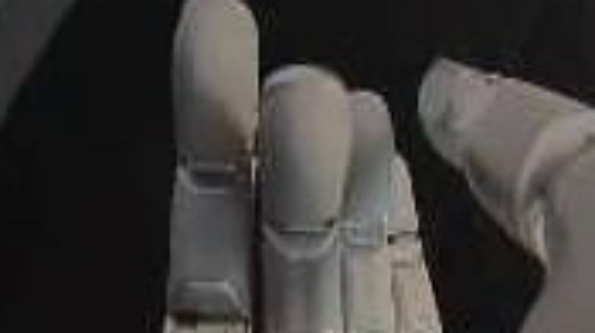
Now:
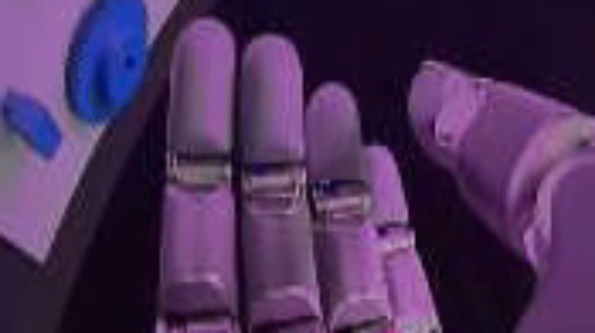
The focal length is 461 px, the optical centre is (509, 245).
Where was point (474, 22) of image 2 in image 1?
out of view
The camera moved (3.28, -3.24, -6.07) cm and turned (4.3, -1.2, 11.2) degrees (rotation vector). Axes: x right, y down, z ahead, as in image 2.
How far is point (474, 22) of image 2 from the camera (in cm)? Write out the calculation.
In image 1: out of view, so can't triangulate
Depth ~ 83.1 cm
